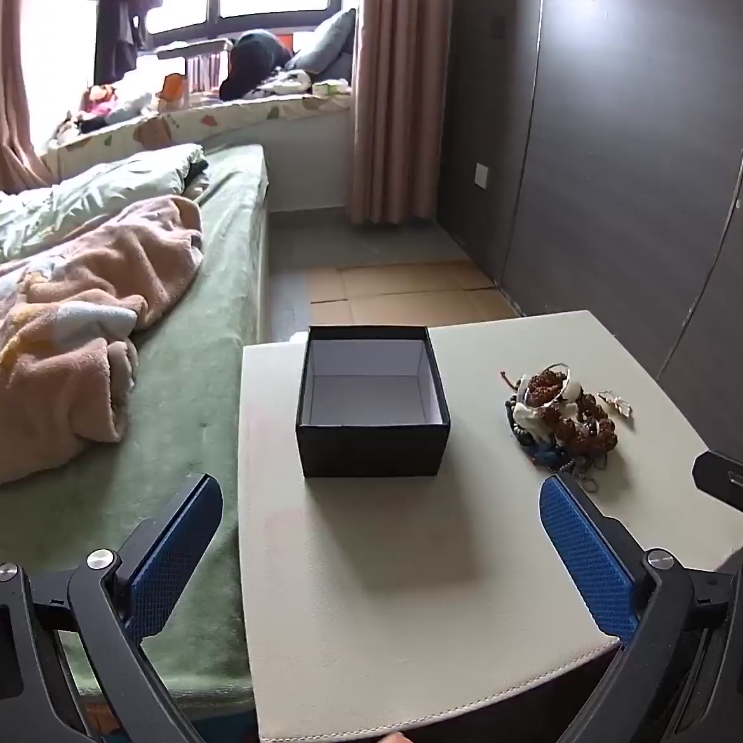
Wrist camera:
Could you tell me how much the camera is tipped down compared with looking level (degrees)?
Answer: ~42°
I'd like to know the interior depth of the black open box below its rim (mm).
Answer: ~55 mm
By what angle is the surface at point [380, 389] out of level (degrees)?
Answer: ~2°
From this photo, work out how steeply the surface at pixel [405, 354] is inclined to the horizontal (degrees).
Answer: ~89°
